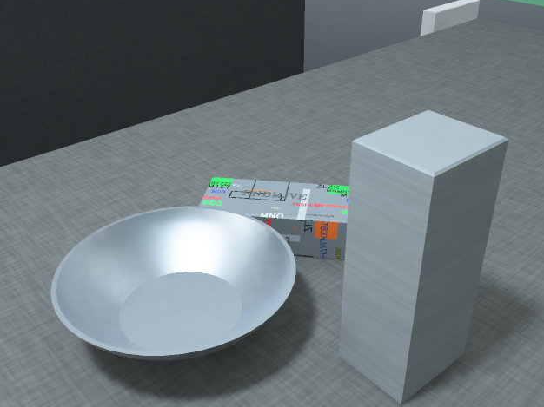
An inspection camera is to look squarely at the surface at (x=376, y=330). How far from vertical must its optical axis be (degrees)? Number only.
90
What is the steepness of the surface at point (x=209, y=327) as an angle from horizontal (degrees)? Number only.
0
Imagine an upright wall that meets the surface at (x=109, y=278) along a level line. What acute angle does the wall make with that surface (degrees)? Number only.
48
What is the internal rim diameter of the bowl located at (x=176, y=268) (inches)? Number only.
3.7
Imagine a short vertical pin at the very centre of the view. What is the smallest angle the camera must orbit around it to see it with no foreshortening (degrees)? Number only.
31
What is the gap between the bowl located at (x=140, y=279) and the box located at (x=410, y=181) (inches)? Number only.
0.8
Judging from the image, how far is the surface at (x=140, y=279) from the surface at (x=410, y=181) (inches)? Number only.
5.7
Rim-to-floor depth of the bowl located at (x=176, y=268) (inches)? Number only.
0.9
